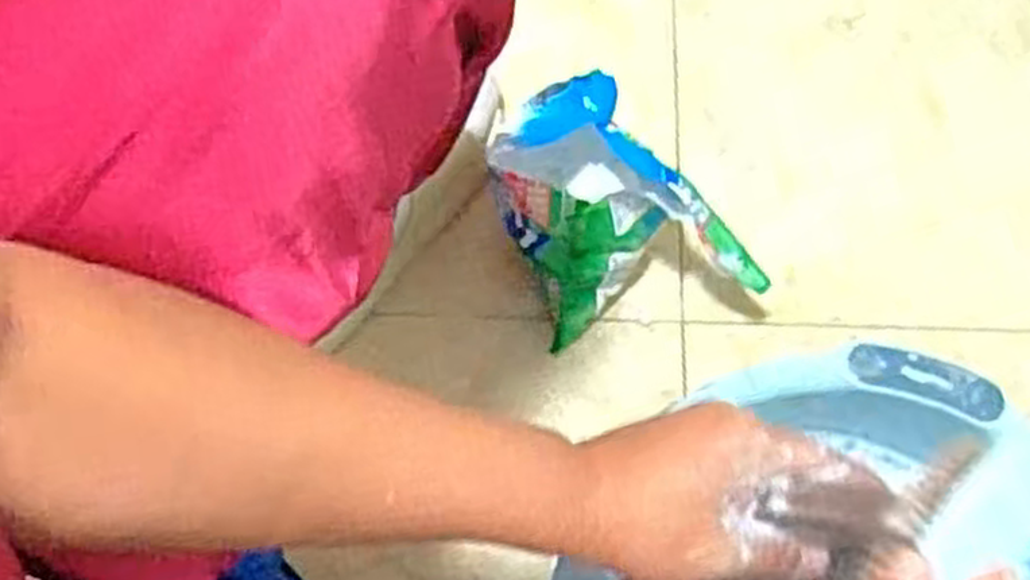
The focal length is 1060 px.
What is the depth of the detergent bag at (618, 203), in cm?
77.0
